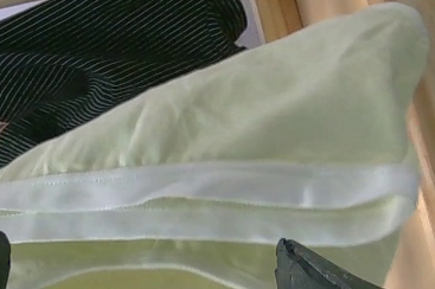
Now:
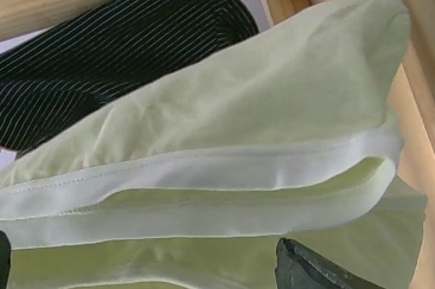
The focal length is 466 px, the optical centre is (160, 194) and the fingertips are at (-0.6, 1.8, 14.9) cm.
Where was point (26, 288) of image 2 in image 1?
[55, 269]
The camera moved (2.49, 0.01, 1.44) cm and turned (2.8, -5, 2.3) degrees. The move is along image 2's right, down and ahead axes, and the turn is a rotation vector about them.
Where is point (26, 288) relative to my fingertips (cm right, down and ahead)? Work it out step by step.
In image 1: (55, 269)
Lens distortion: small
Without the rotation = (55, 269) rotated by (-2.8, 5, -2.3) degrees = (100, 295)
Disparity in x = 100 - 26 = 74 px
Pixels from centre = 100 - 160 = -60 px
Depth = (focal length * move right - pixels from centre * move ahead) / disparity = (466 * 2.49 - (-60) * 1.44) / 74 = (1160.34 - (-86.4)) / 74 = 1246.74 / 74 = 16.8 cm
Right of the camera = (x - centre x) * depth / focal length = (26 - 160) * 16.8 / 466 = -4.8 cm
Down from the camera = (y - centre y) * depth / focal length = (288 - 194) * 16.8 / 466 = 3.4 cm
Offset = (right, down, depth) - fingertips = (-4.8, 3.4, 16.8) - (-0.6, 1.8, 14.9) = (-4.2, 1.6, 1.9) cm
Between the fingers? no
